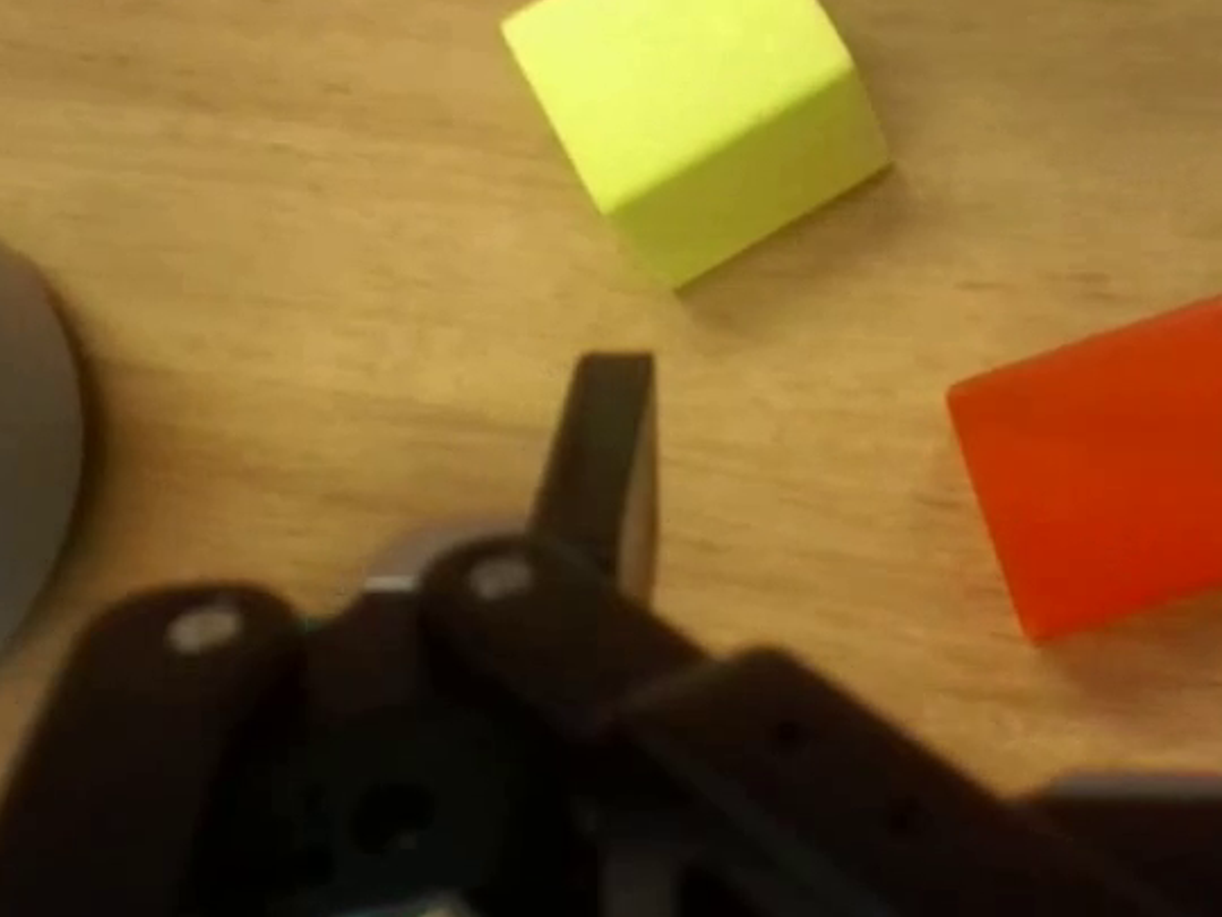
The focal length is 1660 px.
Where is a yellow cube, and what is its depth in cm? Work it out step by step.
Location: (682, 53)
Opposite edges: (574, 163), (824, 18)
Apparent size = √((824 - 574)² + (163 - 18)²) = 289 px
Real size ≈ 3.3 cm
Distance from the camera = focal length · real size / apparent size = 1660 · 3.3 / 289 = 19.0 cm
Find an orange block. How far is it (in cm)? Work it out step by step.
Location: (1125, 433)
Opposite edges: (1095, 339), (1180, 596)
Apparent size = √((1180 - 1095)² + (596 - 339)²) = 271 px
Real size ≈ 2.8 cm
Distance from the camera = focal length · real size / apparent size = 1660 · 2.8 / 271 = 17.2 cm
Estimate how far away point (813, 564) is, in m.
0.207
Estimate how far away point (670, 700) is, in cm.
9.4
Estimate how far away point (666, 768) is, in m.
0.088
